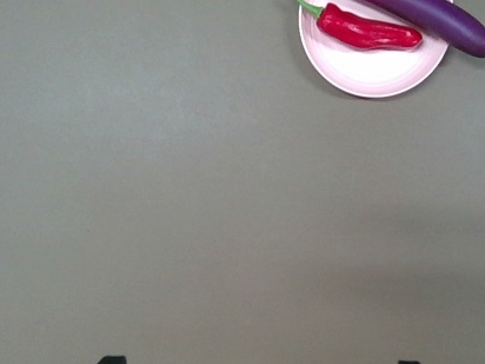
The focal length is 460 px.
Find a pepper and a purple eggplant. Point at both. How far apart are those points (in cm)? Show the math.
Pepper: pixel (359, 32), depth ≈ 57.1 cm
Purple eggplant: pixel (437, 15), depth ≈ 55.2 cm
Gap across the image ≈ 9.3 cm
Depth gap = 57.1 − 55.2 = 1.9 cm
Distance = √(gap across the image² + depth gap²) = √(9.3² + 1.9²) = 9.5 cm
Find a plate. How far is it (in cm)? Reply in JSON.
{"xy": [361, 73], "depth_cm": 60.9}
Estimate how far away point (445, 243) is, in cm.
64.7
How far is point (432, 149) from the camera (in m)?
0.63
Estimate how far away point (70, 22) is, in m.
0.61
